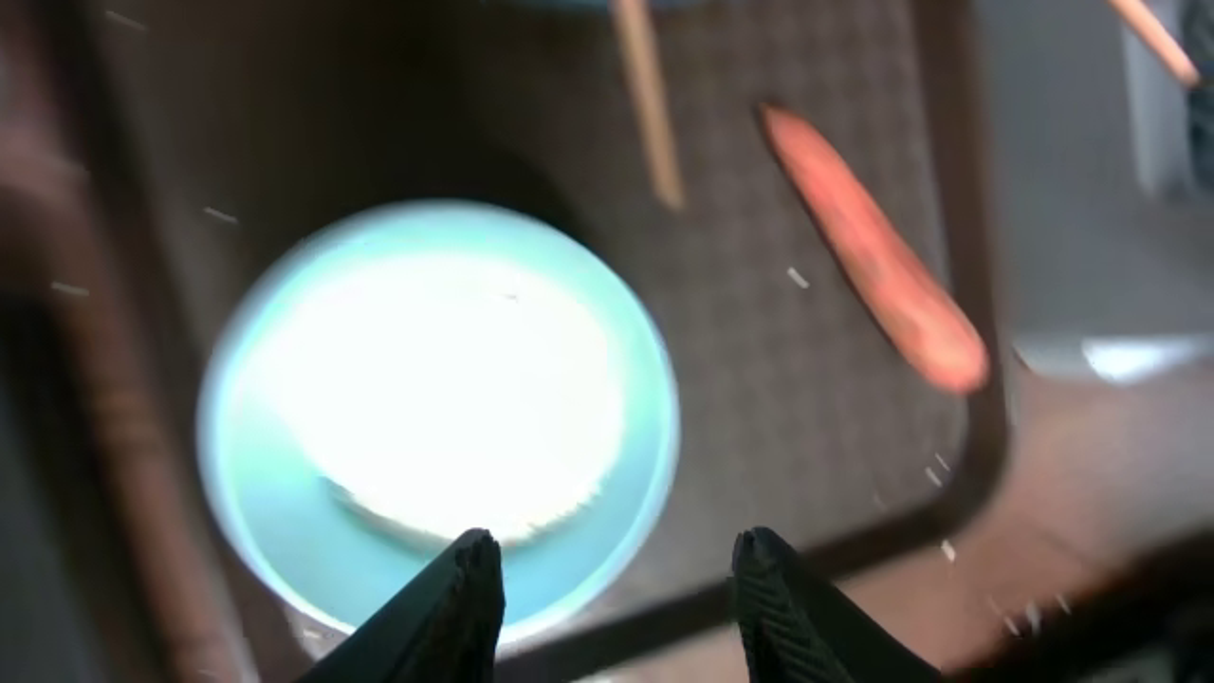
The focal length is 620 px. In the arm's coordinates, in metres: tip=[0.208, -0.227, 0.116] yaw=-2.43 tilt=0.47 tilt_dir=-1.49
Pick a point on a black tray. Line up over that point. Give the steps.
Black tray: pixel (317, 110)
Where the gripper would land: (517, 424)
Gap right in the image: about -0.057 m
Gap up in the image: about 0.096 m
Image right, in the arm's axes = (cos(yaw), sin(yaw)) = (cos(-2.43), sin(-2.43)) = (-0.757, -0.653)
Image up, in the arm's axes = (-sin(yaw), cos(yaw)) = (0.653, -0.757)
Move = gap right * image right + gap up * image up = -0.057 * (-0.757, -0.653) + 0.096 * (0.653, -0.757) = (0.106, -0.035) m
New position = tip + move = (0.208, -0.227) + (0.106, -0.035) = (0.314, -0.262) m
Distance to move = sqrt(0.106^2 + (-0.035)^2) = 0.112 m
Lined up to begin with (within 0.02 m)? 0.112 >= 0.02, so no
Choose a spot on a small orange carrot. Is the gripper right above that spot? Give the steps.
Small orange carrot: pixel (924, 323)
Where the gripper would land: (517, 424)
Gap right in the image: about 0.147 m
Gap up in the image: about 0.031 m
Image right, in the arm's axes = (cos(yaw), sin(yaw)) = (cos(-2.43), sin(-2.43)) = (-0.757, -0.653)
Image up, in the arm's axes = (-sin(yaw), cos(yaw)) = (0.653, -0.757)
Move = gap right * image right + gap up * image up = 0.147 * (-0.757, -0.653) + 0.031 * (0.653, -0.757) = (-0.091, -0.119) m
New position = tip + move = (0.208, -0.227) + (-0.091, -0.119) = (0.117, -0.346) m
Distance to move = sqrt((-0.091)^2 + (-0.119)^2) = 0.150 m
Lined up (within 0.02 m)? 0.150 >= 0.02, so no
